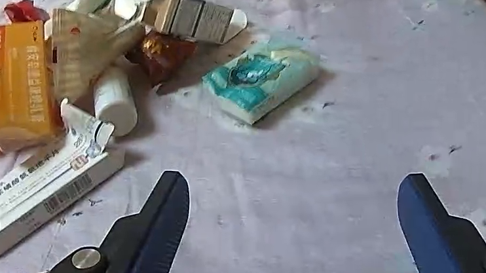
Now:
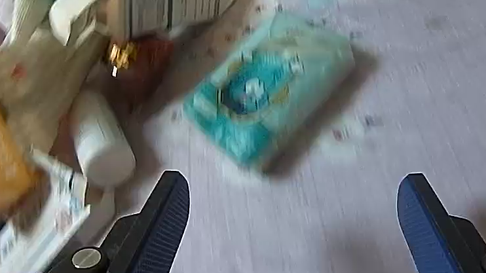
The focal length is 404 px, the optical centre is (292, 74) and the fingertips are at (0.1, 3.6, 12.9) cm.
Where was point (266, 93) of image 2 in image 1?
[264, 73]
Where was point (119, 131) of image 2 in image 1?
[132, 102]
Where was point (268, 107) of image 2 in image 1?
[265, 80]
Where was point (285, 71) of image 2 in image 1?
[278, 64]
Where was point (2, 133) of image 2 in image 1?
[42, 83]
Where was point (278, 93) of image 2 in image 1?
[272, 74]
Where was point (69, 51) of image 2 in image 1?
[113, 33]
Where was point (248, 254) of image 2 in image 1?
[240, 169]
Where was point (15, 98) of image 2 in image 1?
[67, 48]
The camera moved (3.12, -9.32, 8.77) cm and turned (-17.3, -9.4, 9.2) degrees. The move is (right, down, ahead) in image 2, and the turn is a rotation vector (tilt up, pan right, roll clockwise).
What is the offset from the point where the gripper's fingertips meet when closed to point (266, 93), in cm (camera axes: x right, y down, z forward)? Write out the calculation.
Match in image 1: (264, 73)
Lens distortion: small
With the camera's turn undone = (264, 73) rotated by (17.3, 9.4, -9.2) degrees = (321, -53)
Shift in y = -53 - 93 = -146 px
Pixels from centre = -53 - 74 = -127 px
Depth = (focal length · move down - pixels from centre · move ahead) / shift = (404 · (-9.32) - (-127) · 8.77) / (-146) = (-3765.28 - (-1113.79)) / (-146) = -2651.49 / (-146) = 18.2 cm
Right of the camera = (x - centre x) · depth / focal length = (266 - 292) · 18.2 / 404 = -1.2 cm
Down from the camera = (y - centre y) · depth / focal length = (93 - 74) · 18.2 / 404 = 0.9 cm
Offset = (right, down, depth) - fingertips = (-1.2, 0.9, 18.2) - (0.1, 3.6, 12.9) = (-1.3, -2.7, 5.3) cm
Between the fingers? no
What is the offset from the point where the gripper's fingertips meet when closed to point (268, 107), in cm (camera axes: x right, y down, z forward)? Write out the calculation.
Match in image 1: (265, 80)
Lens distortion: small
With the camera's turn undone = (265, 80) rotated by (17.3, 9.4, -9.2) degrees = (323, -46)
Shift in y = -46 - 107 = -153 px
Pixels from centre = -46 - 74 = -120 px
Depth = (focal length · move down - pixels from centre · move ahead) / shift = (404 · (-9.32) - (-120) · 8.77) / (-153) = (-3765.28 - (-1052.4)) / (-153) = -2712.88 / (-153) = 17.7 cm
Right of the camera = (x - centre x) · depth / focal length = (268 - 292) · 17.7 / 404 = -1.1 cm
Down from the camera = (y - centre y) · depth / focal length = (107 - 74) · 17.7 / 404 = 1.4 cm
Offset = (right, down, depth) - fingertips = (-1.1, 1.4, 17.7) - (0.1, 3.6, 12.9) = (-1.2, -2.2, 4.8) cm
Between the fingers? no
